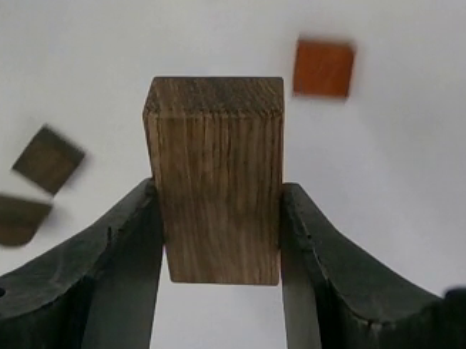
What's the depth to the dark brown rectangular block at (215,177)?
~129 millimeters

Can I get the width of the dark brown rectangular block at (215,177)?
~29 millimeters

